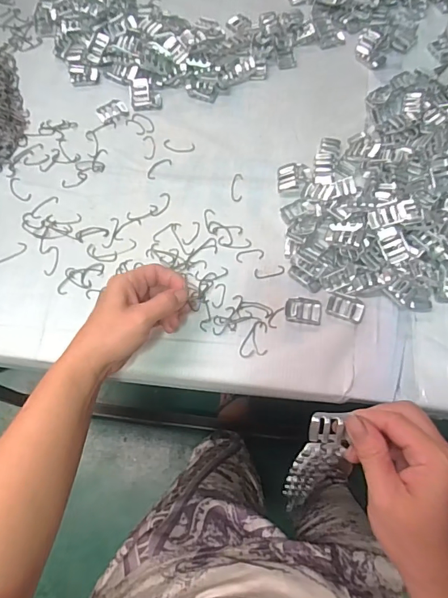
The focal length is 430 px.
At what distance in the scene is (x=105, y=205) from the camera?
52.2cm

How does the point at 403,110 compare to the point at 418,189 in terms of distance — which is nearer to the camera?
the point at 418,189

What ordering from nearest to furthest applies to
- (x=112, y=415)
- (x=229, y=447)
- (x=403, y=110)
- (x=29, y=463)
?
1. (x=29, y=463)
2. (x=403, y=110)
3. (x=229, y=447)
4. (x=112, y=415)

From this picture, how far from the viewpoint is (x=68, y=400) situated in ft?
1.137

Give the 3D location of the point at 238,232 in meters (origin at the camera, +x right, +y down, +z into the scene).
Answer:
(0.017, -0.077, 0.503)

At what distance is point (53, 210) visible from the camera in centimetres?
52.3

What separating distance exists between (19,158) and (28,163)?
0.053 ft

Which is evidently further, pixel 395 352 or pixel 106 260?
pixel 106 260

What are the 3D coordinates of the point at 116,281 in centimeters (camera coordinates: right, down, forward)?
(-9.6, -1.5, 38.7)

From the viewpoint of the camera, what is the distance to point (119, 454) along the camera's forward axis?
1.174 metres

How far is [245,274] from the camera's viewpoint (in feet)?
1.580

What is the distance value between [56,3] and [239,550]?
76.1 cm

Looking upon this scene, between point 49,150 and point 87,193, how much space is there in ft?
0.281

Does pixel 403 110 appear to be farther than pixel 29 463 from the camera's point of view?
Yes

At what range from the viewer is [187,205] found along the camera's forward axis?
0.516 m

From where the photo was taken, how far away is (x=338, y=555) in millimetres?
454

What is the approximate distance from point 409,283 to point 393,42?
14.53 inches

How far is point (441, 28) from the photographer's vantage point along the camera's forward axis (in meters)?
0.613

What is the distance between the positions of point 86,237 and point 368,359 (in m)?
0.341

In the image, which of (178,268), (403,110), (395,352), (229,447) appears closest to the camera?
(395,352)

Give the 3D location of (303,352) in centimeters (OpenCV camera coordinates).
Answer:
(8.1, 5.5, 44.6)

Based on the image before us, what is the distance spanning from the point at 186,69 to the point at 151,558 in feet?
1.912

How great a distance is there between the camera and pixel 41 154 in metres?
0.553
